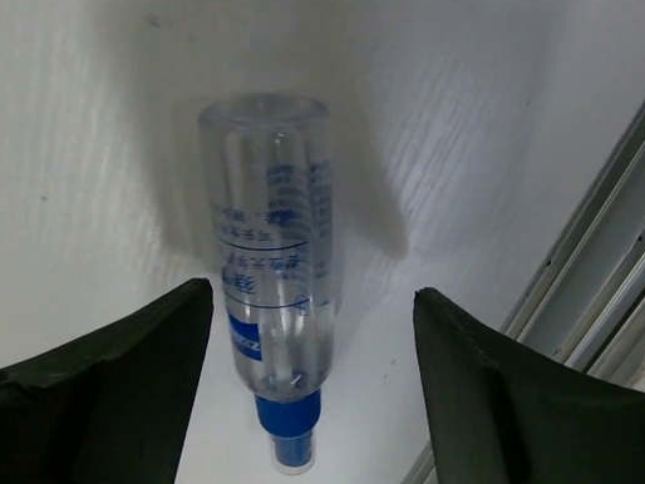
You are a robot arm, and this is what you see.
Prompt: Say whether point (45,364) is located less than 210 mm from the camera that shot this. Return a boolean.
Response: True

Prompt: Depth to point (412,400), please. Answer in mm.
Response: About 197 mm

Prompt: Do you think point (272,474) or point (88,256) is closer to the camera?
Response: Point (88,256)

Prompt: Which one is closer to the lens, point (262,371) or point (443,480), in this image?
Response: Point (443,480)

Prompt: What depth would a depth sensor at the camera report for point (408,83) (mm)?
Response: About 133 mm

